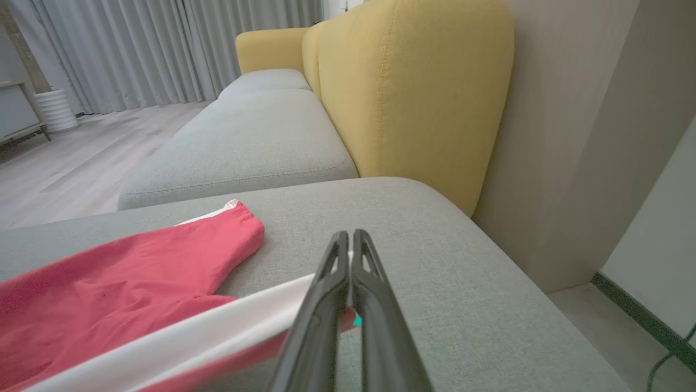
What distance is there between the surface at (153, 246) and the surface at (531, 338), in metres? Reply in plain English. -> In the real scene, the surface at (153, 246) and the surface at (531, 338) are separated by 0.390 m, point to point.
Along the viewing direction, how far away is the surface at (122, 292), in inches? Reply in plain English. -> Relative to the camera, the surface at (122, 292) sits at a depth of 9.1 in.
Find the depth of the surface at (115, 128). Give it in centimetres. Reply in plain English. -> The surface at (115, 128) lies at roughly 242.2 cm from the camera.
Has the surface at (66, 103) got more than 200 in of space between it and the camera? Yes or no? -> no
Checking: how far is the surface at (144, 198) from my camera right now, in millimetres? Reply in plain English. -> Relative to the camera, the surface at (144, 198) sits at a depth of 570 mm.
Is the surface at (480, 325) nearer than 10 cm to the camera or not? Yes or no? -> no
